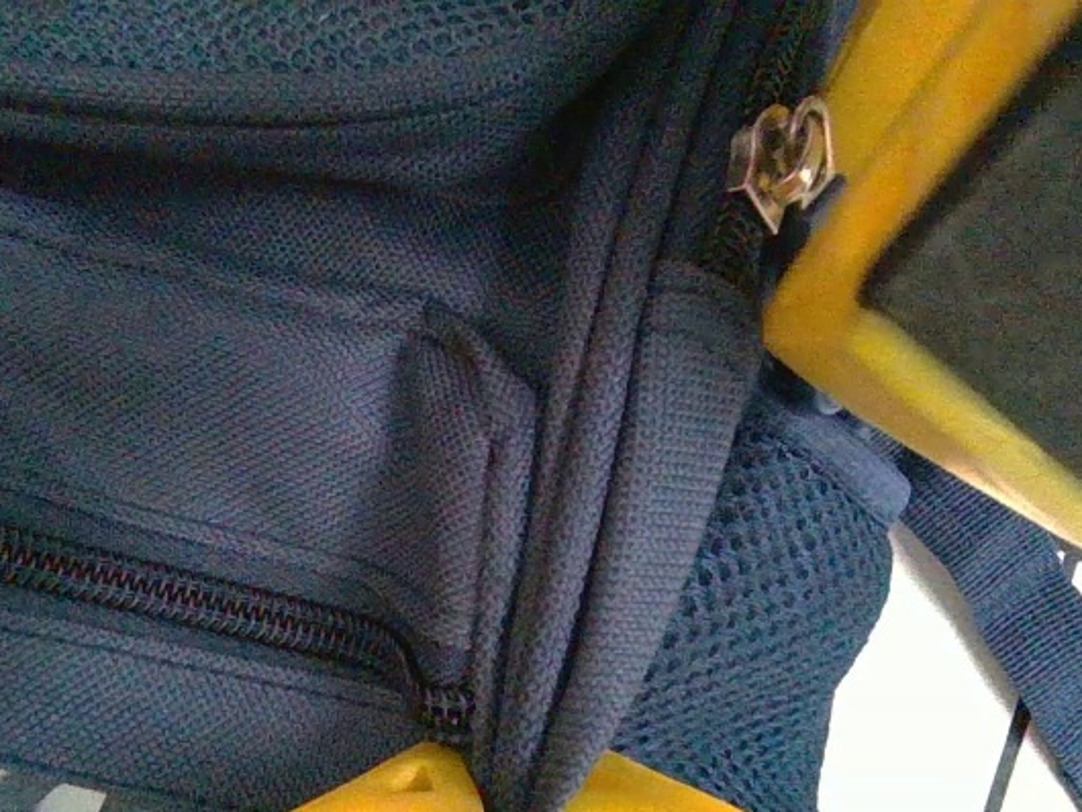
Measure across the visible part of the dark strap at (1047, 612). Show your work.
Real size ~ 2.3 cm
Opposite edges: (991, 648), (1078, 594)
Size in pixels = sqrt((1078 - 991)**2 + (648 - 594)**2) = 102 px
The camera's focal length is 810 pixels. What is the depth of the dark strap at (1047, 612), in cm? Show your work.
Depth = focal length * real size / size in pixels = 810 * 2.3 / 102 = 18.3 cm
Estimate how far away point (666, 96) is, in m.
0.078
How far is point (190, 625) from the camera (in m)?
0.095
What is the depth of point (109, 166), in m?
0.094
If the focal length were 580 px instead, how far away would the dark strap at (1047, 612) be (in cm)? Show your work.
Depth = focal length * real size / size in pixels = 580 * 2.3 / 102 = 13.1 cm
